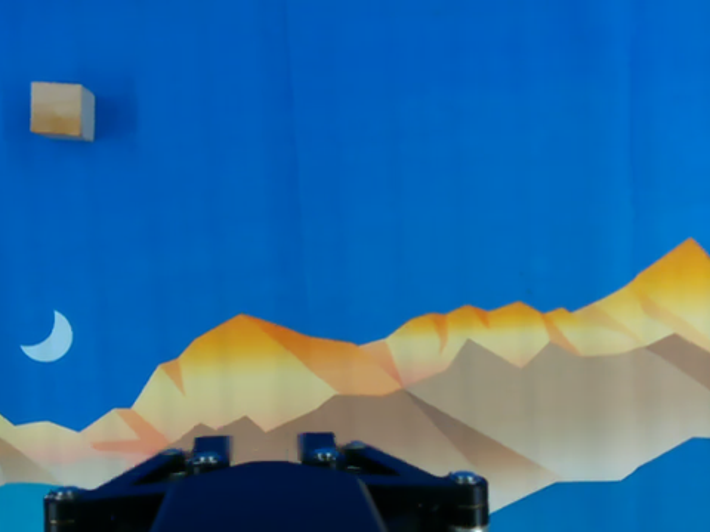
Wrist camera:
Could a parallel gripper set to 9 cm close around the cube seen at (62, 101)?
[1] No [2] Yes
[2] Yes
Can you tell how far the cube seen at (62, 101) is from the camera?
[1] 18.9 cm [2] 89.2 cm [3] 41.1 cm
[3] 41.1 cm
